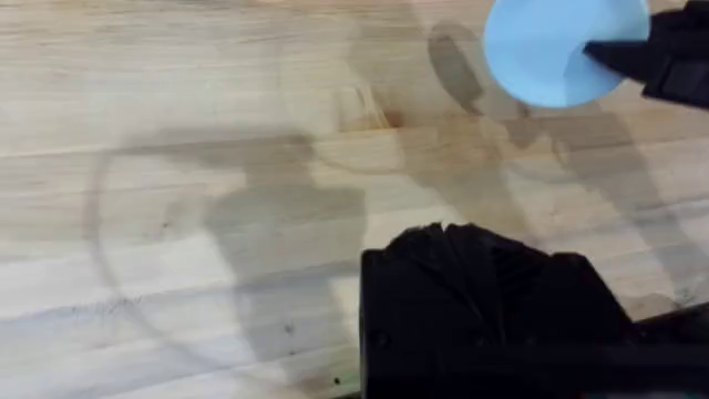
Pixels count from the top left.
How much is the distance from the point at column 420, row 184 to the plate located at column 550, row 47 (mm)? 186
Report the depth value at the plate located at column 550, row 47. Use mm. 320
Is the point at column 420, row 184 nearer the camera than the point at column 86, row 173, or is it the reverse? point at column 86, row 173
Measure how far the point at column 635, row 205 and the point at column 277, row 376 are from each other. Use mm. 507
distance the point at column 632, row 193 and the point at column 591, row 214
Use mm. 73
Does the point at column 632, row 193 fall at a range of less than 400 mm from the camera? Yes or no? No
